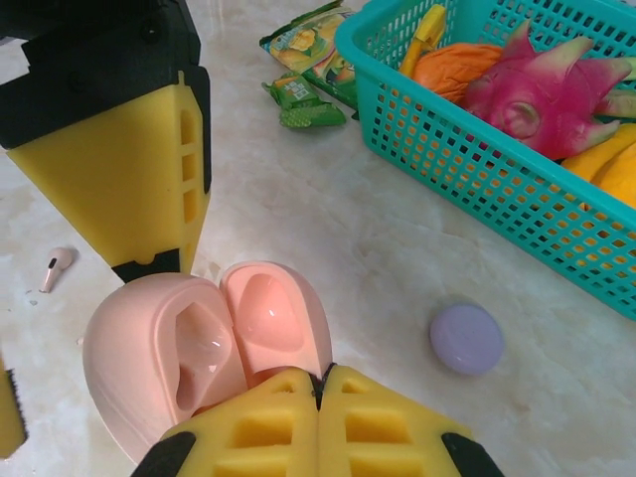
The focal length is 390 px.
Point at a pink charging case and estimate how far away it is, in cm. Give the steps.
Position in the image: (222, 337)
Edge pixels: (90, 392), (312, 288)
Size in pixels = √((312 - 90)² + (392 - 288)²) = 245 px
Actual size ≈ 4.9 cm
Distance = focal length × actual size / size in pixels = 390 × 4.9 / 245 = 7.8 cm
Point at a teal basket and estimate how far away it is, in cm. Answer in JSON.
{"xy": [559, 218], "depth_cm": 26.7}
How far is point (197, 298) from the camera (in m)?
0.08
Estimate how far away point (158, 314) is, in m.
0.07
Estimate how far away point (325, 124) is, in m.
0.37
